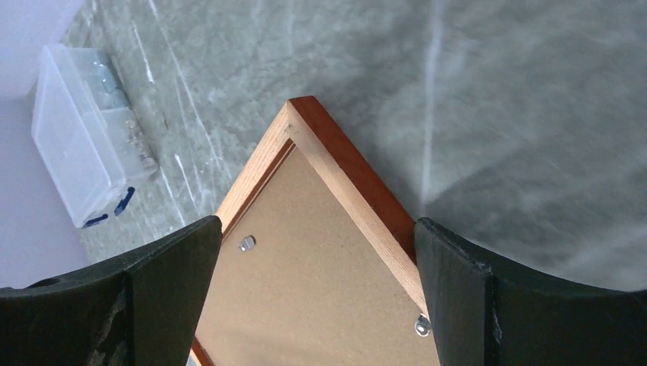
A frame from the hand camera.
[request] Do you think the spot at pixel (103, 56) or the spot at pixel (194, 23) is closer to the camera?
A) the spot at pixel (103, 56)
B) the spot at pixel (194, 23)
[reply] B)
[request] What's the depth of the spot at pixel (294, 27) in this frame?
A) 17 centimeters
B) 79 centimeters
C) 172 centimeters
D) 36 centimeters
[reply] A)
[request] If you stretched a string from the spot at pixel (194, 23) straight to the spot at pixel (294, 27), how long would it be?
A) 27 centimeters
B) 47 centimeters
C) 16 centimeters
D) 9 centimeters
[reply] D)
